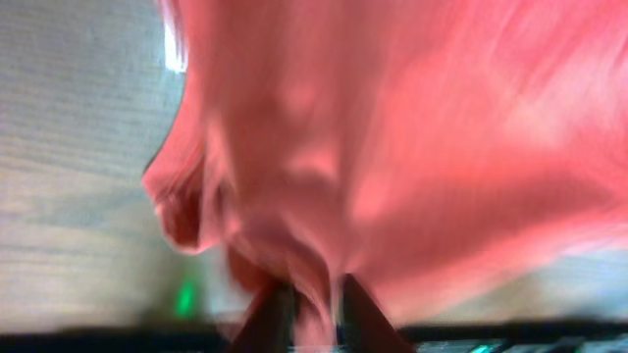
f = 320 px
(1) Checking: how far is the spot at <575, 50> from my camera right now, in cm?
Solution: 15.7 centimetres
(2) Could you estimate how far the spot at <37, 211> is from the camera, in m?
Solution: 0.188 metres
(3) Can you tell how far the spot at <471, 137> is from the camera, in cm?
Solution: 18.8 centimetres
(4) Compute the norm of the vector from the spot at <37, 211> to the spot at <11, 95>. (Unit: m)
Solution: 0.080 metres
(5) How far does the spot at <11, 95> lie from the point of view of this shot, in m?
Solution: 0.141 metres
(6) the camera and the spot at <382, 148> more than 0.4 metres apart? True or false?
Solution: False
